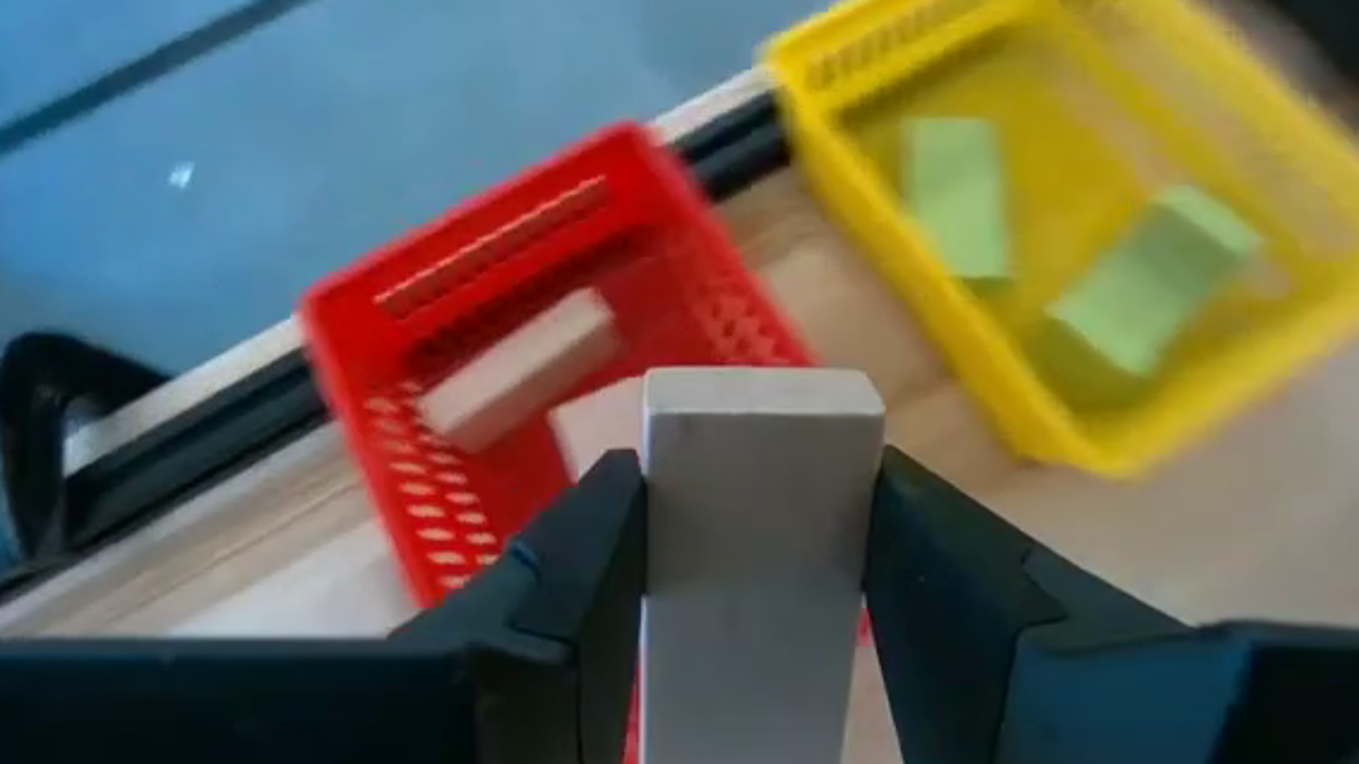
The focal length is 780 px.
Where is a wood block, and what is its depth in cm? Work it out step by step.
Location: (522, 373)
Edges: (438, 432), (613, 315)
Apparent size = √((613 - 438)² + (432 - 315)²) = 211 px
Actual size ≈ 6.2 cm
Distance from the camera = focal length × actual size / apparent size = 780 × 6.2 / 211 = 22.9 cm
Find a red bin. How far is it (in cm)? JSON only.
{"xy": [483, 277], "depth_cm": 24.3}
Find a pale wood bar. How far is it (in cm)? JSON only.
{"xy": [759, 457], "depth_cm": 9.5}
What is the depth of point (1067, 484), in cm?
23.2
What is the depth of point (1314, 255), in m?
0.22
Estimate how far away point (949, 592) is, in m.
0.07
